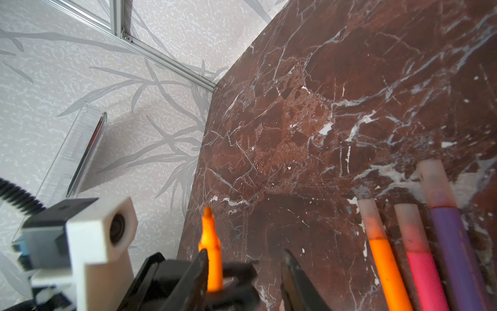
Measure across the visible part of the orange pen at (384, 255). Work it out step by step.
Physical span ≈ 1.6 cm
Endpoints: (374, 259), (392, 253)
Span in the image = √((392 − 374)² + (259 − 253)²) = 19 px
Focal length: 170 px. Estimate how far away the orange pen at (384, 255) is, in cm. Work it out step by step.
Depth = focal length × physical span / span in the image = 170 × 1.6 / 19 = 14.3 cm
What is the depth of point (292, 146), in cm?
29.6
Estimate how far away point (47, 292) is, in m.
0.111
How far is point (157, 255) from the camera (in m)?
0.180
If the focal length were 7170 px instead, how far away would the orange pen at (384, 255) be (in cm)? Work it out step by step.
Depth = focal length × physical span / span in the image = 7170 × 1.6 / 19 = 603.8 cm
